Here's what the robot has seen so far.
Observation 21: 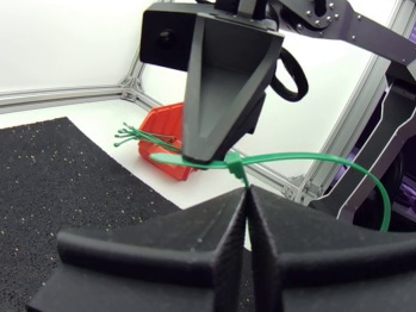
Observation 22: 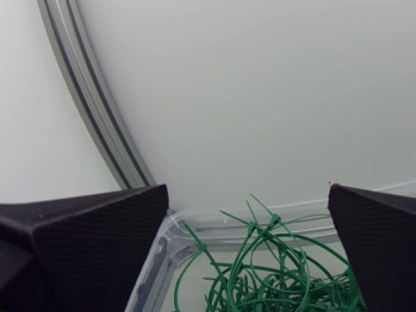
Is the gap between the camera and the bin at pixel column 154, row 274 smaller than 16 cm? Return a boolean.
False
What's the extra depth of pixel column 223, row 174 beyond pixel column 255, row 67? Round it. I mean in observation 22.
11 cm
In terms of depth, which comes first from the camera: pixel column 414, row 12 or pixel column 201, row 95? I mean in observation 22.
Pixel column 414, row 12
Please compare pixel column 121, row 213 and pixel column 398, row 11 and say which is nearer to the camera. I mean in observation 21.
Pixel column 121, row 213
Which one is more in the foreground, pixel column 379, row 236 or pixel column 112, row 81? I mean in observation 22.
Pixel column 379, row 236
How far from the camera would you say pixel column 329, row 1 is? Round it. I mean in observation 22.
24 cm
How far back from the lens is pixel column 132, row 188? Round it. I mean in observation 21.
53 cm
